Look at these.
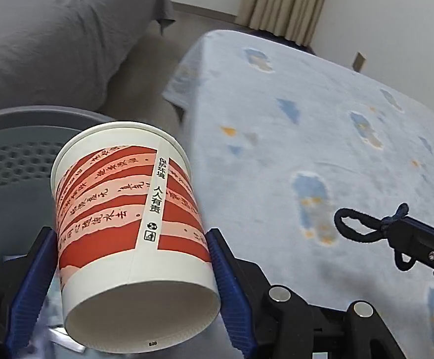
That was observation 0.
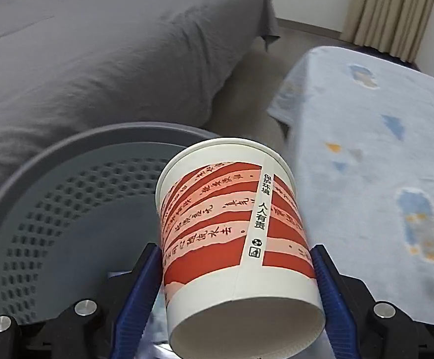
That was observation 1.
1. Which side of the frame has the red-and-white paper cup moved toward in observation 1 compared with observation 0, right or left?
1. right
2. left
1
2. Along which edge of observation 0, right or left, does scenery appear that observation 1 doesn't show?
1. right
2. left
1
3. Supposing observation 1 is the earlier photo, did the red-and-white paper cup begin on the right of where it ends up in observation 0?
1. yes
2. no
1
